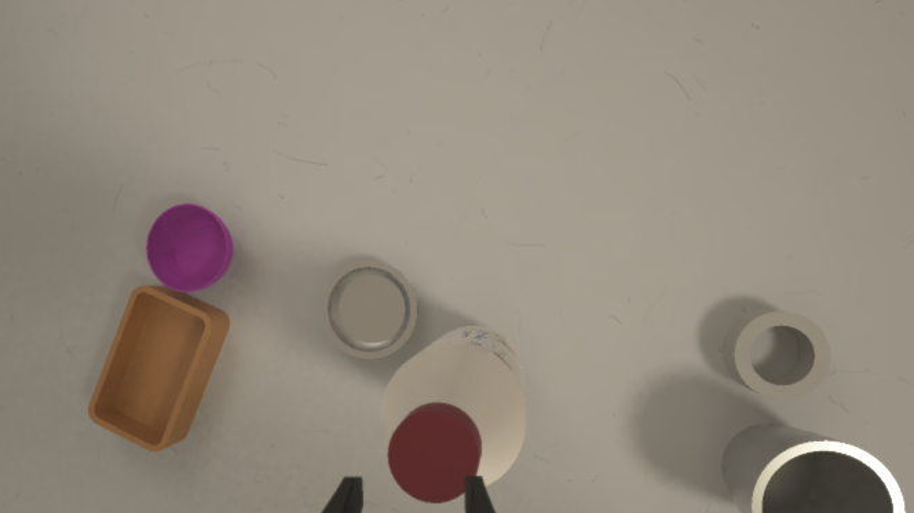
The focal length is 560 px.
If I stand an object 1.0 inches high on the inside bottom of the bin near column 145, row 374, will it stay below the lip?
Nope
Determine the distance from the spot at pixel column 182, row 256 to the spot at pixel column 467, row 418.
10.1 inches
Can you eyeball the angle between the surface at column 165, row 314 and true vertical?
90 degrees
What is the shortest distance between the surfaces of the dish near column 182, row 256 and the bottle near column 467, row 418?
5.3 inches
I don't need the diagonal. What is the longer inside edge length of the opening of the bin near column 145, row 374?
3.4 inches
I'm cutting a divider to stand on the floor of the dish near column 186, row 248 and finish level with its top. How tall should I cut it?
0.7 inches
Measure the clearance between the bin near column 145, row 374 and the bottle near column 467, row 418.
5.2 inches
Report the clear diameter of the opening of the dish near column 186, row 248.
2.1 inches
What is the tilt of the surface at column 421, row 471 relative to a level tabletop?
0 degrees
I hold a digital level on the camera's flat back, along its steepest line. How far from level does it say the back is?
7 degrees
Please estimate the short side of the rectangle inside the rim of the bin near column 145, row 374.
2.0 inches
